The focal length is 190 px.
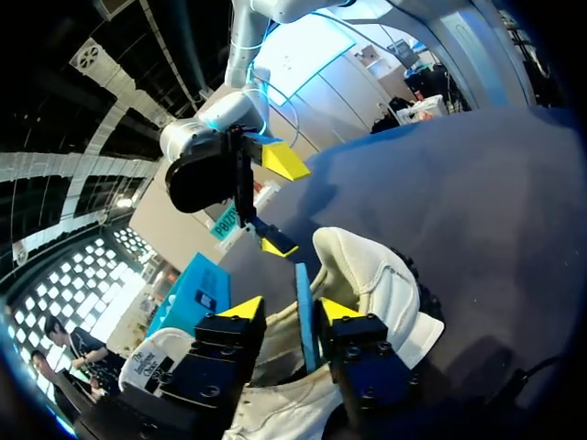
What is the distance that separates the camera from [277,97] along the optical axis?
1631 mm

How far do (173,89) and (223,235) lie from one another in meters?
5.588

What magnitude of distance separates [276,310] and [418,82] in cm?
262.8

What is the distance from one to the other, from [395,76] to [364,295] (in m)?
3.151

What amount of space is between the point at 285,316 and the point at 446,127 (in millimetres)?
408

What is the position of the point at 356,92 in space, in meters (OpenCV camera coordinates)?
(0.864, -1.785, 2.068)

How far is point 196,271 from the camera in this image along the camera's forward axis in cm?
48.0

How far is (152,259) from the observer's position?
10.606 ft

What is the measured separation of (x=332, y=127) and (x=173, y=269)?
150.05 inches

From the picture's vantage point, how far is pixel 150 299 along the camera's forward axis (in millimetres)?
5273

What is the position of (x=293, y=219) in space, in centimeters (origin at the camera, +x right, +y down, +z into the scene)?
(0.5, -1.4, 53.1)

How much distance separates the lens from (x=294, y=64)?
4.508 ft

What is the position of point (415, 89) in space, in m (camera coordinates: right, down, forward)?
(1.490, -1.641, 1.565)

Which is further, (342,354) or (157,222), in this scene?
(157,222)

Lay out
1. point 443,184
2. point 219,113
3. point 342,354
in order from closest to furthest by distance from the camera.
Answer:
1. point 342,354
2. point 443,184
3. point 219,113

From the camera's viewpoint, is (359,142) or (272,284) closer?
(272,284)

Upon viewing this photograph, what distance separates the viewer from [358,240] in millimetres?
106

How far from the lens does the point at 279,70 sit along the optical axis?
1.419 m

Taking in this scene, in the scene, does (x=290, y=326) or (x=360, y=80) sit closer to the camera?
(x=290, y=326)

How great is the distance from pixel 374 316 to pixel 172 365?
14.2 cm

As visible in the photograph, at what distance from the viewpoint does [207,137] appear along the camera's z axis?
0.849 ft

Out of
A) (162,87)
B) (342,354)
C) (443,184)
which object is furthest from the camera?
(162,87)

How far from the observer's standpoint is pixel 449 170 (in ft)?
0.648
